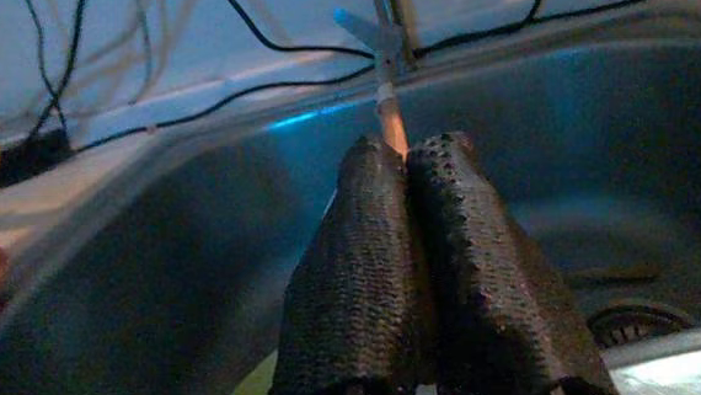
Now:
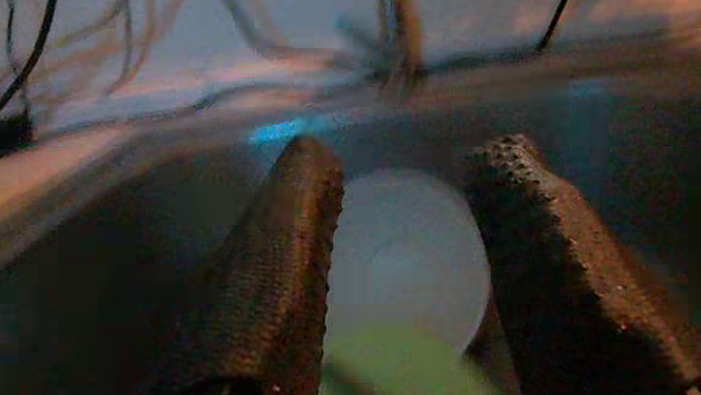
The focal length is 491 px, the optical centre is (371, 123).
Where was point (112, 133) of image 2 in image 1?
[142, 138]
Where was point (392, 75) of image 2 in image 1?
[393, 58]
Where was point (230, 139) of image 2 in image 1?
[250, 132]
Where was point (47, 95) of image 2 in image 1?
[80, 109]
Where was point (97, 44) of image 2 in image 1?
[120, 58]
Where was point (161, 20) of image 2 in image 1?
[175, 29]
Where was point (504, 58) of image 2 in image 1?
[497, 31]
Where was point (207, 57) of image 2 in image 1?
[221, 59]
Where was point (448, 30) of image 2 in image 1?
[441, 10]
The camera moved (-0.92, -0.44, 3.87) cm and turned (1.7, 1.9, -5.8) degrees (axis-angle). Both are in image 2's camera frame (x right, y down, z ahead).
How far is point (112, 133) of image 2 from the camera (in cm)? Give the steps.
In image 1: (142, 138)
Lens distortion: small
Without the rotation = (142, 138) rotated by (-1.7, -1.9, 5.8) degrees = (121, 128)
Shift in x = 121 - 112 = 9 px, too small to triangulate
Depth ≈ 50.5 cm
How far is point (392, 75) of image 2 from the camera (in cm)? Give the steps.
In image 1: (393, 58)
Lens distortion: small
Without the rotation = (393, 58) rotated by (-1.7, -1.9, 5.8) degrees = (382, 75)
Shift in x = 382 - 392 = -10 px
Pixels from centre = 382 - 371 = 11 px
Depth = (focal length × move right - pixels from centre × move ahead) / shift = (491 × (-0.92) - 11 × 3.87) / (-10) = (-451.72 - 42.57) / (-10) = -494.29 / (-10) = 49.4 cm
